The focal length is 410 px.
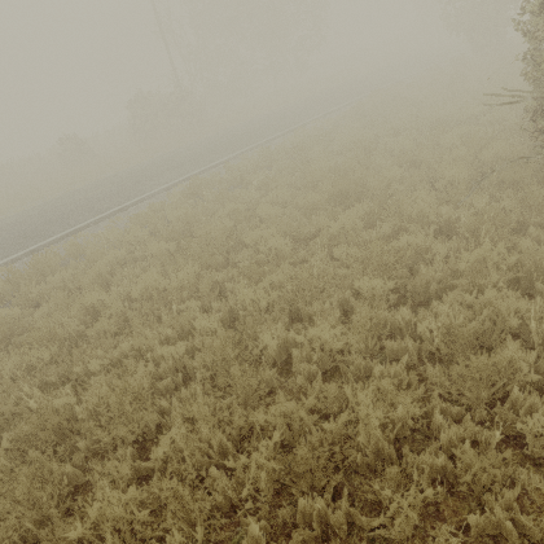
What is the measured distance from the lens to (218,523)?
313 centimetres

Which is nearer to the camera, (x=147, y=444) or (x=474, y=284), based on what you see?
(x=147, y=444)

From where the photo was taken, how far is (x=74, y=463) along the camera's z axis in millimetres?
4127

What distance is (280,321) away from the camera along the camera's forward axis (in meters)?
5.64

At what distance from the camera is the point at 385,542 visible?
3.10m

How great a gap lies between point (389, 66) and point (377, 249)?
33.9 metres

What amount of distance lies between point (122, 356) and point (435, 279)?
436 centimetres

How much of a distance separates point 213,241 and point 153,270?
53.7 inches

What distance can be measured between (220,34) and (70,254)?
3345cm

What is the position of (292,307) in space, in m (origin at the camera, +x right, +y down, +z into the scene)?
(0.27, 0.54, 6.12)

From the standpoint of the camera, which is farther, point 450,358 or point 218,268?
point 218,268

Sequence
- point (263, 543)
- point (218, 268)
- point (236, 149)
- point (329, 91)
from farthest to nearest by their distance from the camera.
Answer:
point (329, 91) → point (236, 149) → point (218, 268) → point (263, 543)

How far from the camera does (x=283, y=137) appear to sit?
61.8 ft

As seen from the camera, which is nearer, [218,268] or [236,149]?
[218,268]

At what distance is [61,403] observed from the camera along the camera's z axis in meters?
4.89

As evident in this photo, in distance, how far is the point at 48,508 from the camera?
348cm

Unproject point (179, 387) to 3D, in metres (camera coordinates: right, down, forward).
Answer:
(-1.20, 1.50, 5.17)

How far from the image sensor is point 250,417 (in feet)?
12.8

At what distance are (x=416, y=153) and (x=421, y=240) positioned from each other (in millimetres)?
5167

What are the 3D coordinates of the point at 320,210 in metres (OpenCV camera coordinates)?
(0.96, -1.25, 8.78)

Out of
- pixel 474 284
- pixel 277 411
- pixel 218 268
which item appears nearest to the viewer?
pixel 277 411

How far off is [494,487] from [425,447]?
23.6 inches

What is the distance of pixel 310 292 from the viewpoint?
5.94 m
